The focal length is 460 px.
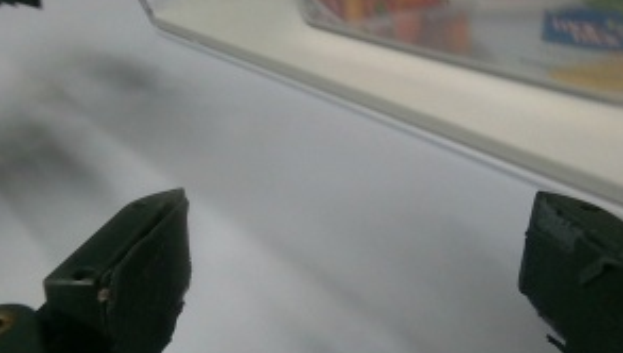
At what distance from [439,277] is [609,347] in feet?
0.299

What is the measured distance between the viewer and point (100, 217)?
0.737 feet

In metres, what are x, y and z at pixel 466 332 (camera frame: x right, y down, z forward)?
(0.050, 0.051, 0.147)

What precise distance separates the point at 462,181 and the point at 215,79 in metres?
0.165

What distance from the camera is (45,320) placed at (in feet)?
0.209

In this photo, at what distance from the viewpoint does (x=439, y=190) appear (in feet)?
0.620

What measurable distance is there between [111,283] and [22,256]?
19.1 cm

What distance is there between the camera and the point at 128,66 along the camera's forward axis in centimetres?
32.0

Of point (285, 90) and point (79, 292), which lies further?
point (285, 90)

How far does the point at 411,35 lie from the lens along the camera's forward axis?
221 mm

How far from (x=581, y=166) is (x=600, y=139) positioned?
16 mm

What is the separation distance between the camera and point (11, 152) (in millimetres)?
282

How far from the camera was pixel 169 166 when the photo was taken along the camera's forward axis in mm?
239

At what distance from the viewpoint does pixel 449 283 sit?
16.0cm

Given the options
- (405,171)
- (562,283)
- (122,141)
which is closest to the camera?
(562,283)

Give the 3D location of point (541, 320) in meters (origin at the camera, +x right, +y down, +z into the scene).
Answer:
(0.073, 0.046, 0.144)

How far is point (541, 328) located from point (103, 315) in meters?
0.132

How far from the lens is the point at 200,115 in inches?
10.36

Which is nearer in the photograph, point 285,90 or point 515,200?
point 515,200

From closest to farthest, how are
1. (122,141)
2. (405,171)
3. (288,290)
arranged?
(288,290)
(405,171)
(122,141)

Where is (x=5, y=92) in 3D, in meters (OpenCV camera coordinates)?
(-0.223, -0.061, 0.337)

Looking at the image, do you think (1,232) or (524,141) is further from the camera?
(1,232)

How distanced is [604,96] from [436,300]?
0.105 metres
